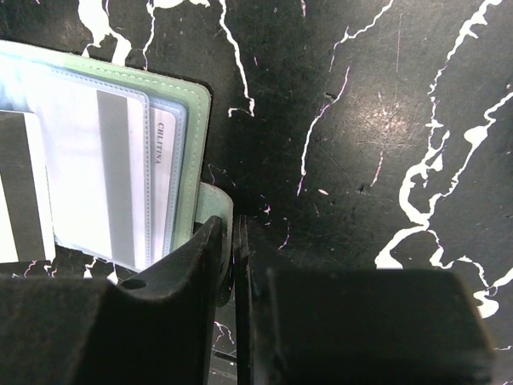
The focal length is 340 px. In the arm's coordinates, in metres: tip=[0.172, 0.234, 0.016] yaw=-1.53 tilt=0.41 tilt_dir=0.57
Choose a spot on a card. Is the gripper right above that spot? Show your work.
Card: pixel (12, 212)
Where the gripper would land: (228, 220)
Gap right in the picture ~ -0.105 m
Gap up in the picture ~ -0.005 m, after correcting for the viewing angle (in raw pixels, the point is above the landing spot)
Picture right, in the arm's axes = (cos(yaw), sin(yaw)) = (cos(-1.53), sin(-1.53)) = (0.041, -0.999)
Picture up, in the arm's axes = (-sin(yaw), cos(yaw)) = (0.999, 0.041)
Move = gap right * picture right + gap up * picture up = -0.105 * (0.041, -0.999) + (-0.005) * (0.999, 0.041) = (-0.009, 0.105) m
New position = tip + move = (0.172, 0.234) + (-0.009, 0.105) = (0.163, 0.339) m
Length of the move = sqrt((-0.009)**2 + 0.105**2) = 0.105 m
Lined up (within 0.02 m)? 0.105 >= 0.02, so no
